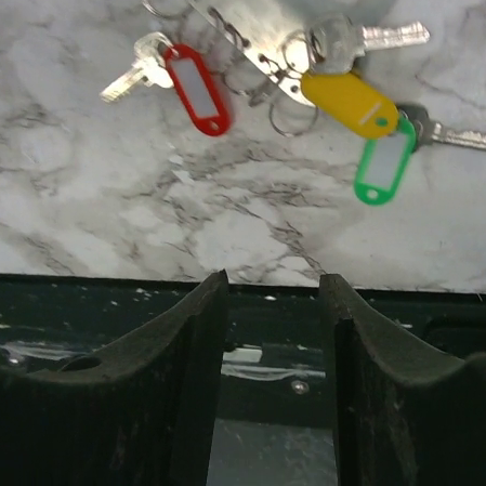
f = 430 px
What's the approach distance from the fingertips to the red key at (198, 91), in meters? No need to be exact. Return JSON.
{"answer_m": 0.10}

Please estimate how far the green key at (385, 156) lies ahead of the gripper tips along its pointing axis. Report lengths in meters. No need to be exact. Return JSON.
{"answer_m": 0.08}

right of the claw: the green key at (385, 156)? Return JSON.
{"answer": true}

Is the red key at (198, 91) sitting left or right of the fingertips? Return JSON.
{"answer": "left"}

